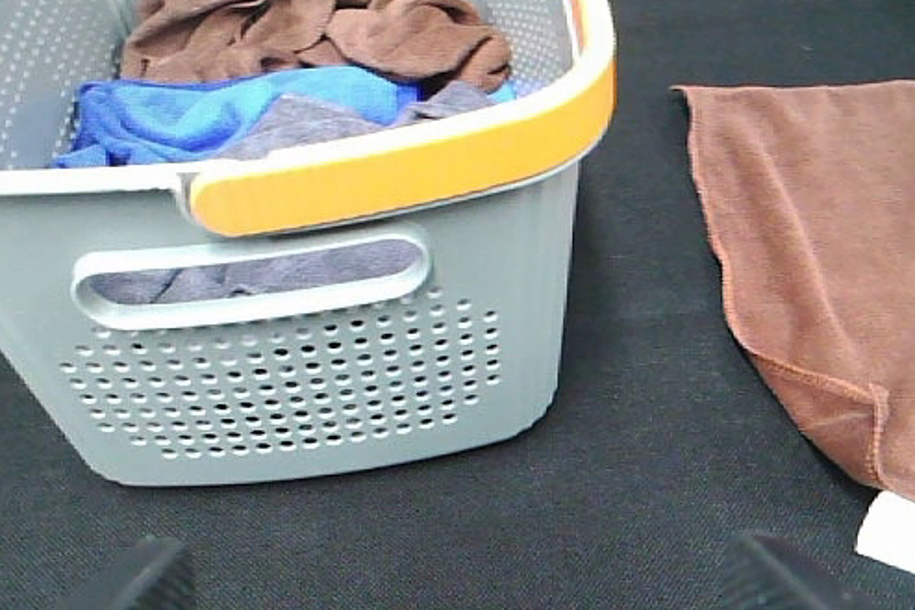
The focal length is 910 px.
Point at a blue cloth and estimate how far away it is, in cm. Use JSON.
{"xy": [134, 123], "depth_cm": 48.2}
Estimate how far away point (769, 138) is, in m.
0.56
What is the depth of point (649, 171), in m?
0.56
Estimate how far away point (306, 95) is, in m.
0.52
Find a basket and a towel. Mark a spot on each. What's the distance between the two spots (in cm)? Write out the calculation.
Basket: at (423, 360), depth ≈ 37.1 cm
Towel: at (221, 17), depth ≈ 56.3 cm
Gap across the image ≈ 24.7 cm
Depth gap = 56.3 - 37.1 = 19.2 cm
Straight-line distance = √(gap across the image² + depth gap²) = √(24.7² + 19.2²) = 31.3 cm
